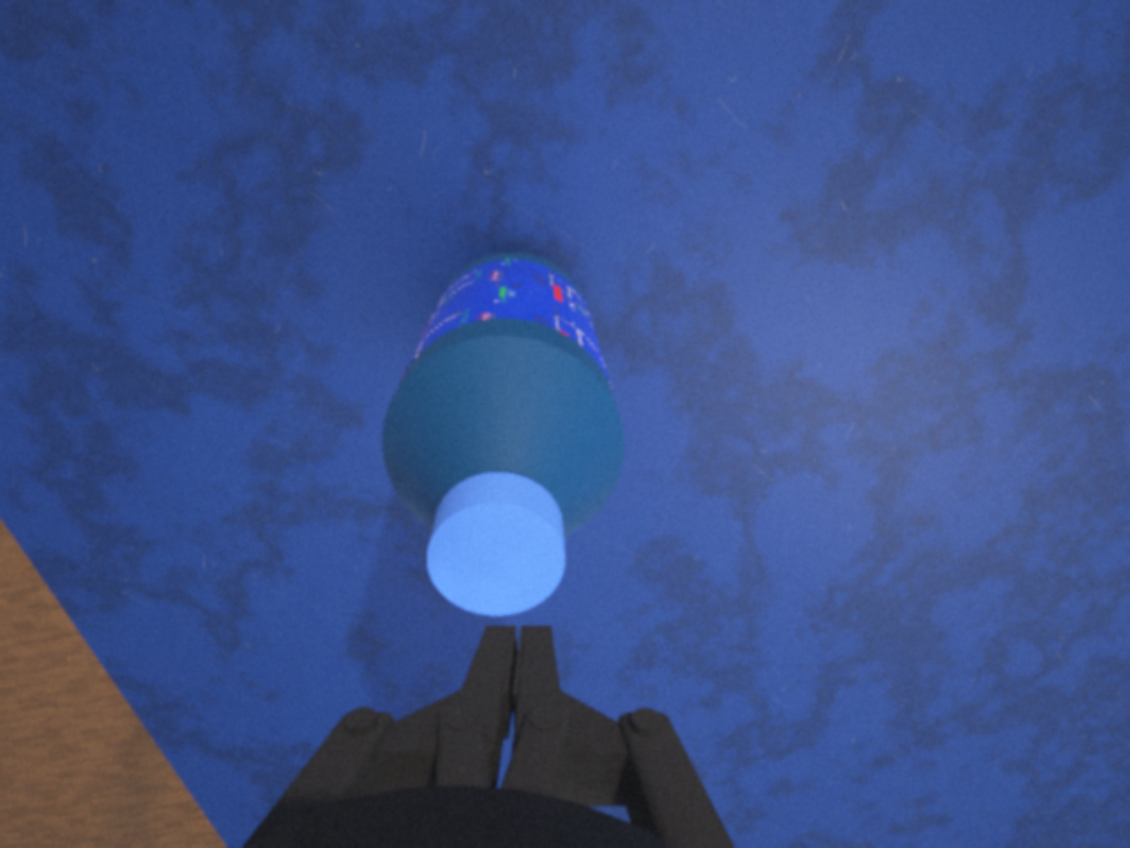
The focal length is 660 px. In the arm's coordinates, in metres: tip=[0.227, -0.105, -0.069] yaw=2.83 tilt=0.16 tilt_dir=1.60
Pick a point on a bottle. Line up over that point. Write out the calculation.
Bottle: at (504, 431)
Where the gripper would land: (520, 582)
Offset right in the image ≈ -0.004 m
Offset up in the image ≈ 0.024 m
Image right, in the arm's axes = (cos(yaw), sin(yaw)) = (cos(2.83), sin(2.83)) = (-0.952, 0.307)
Image up, in the arm's axes = (-sin(yaw), cos(yaw)) = (-0.307, -0.952)
Move = offset right × image right + offset up × image up = -0.004 × (-0.952, 0.307) + 0.024 × (-0.307, -0.952) = (-0.004, -0.024) m
New position = tip + move = (0.227, -0.105) + (-0.004, -0.024) = (0.223, -0.129) m
Length of the move = √((-0.004)² + (-0.024)²) = 0.024 m
Lined up to begin with (within 0.02 m)? 0.024 ≥ 0.02, so no
